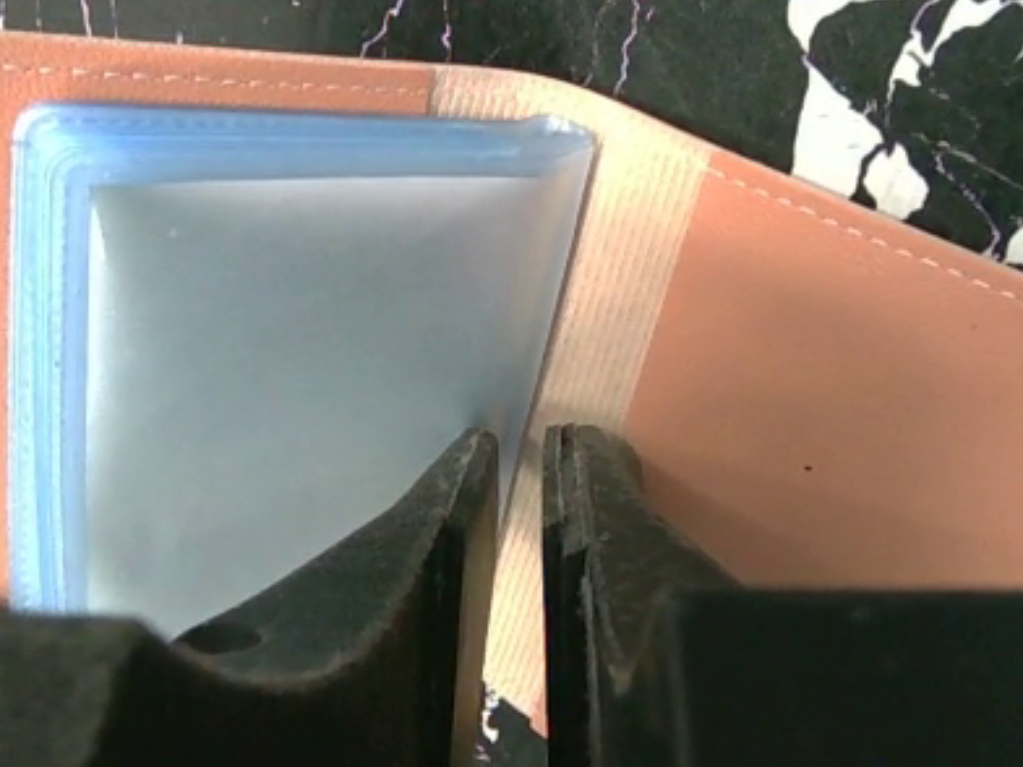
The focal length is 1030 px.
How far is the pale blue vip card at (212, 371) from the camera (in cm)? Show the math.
Physical size ≈ 6.7 cm
Edges: (10, 366), (535, 380)
Apparent size = √((535 - 10)² + (380 - 366)²) = 525 px
Distance from the camera = focal length · physical size / apparent size = 1030 · 6.7 / 525 = 13.1 cm
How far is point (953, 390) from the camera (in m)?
0.122
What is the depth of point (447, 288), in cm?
13.6
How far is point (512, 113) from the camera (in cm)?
13.9
